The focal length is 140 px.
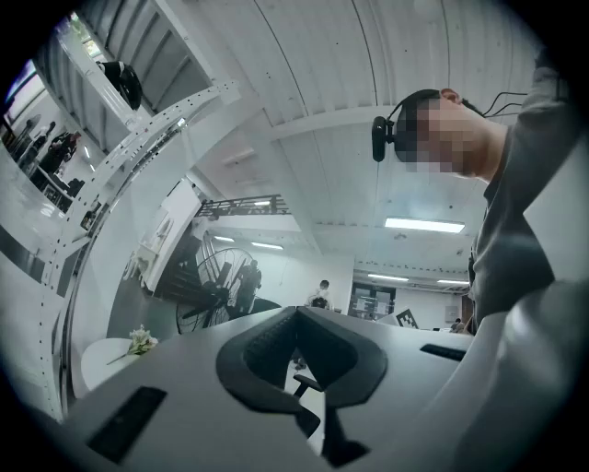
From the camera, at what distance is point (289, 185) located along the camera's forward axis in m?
1.98

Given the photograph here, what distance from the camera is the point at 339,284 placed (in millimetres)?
3220

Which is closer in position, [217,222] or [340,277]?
[340,277]

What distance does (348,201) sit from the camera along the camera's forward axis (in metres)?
2.12

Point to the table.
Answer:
[102, 357]

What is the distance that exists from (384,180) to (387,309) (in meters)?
4.62

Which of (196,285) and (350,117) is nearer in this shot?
(350,117)

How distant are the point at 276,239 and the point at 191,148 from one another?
11.949 feet

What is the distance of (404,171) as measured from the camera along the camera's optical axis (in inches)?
53.22

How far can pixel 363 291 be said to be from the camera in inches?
179.51

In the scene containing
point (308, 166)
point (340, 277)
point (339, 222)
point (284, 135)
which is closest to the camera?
point (284, 135)

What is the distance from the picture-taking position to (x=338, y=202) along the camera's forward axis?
222.1 centimetres

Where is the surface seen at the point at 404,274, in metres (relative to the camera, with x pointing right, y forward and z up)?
(3.286, 3.421, -1.127)

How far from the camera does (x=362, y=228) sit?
102.12 inches

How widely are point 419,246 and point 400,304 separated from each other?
278.0 cm

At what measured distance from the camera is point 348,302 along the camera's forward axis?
302.8 cm

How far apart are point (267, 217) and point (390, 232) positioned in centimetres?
280.1

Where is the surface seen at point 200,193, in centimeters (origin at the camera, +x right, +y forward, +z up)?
(-415.9, 536.7, 192.3)
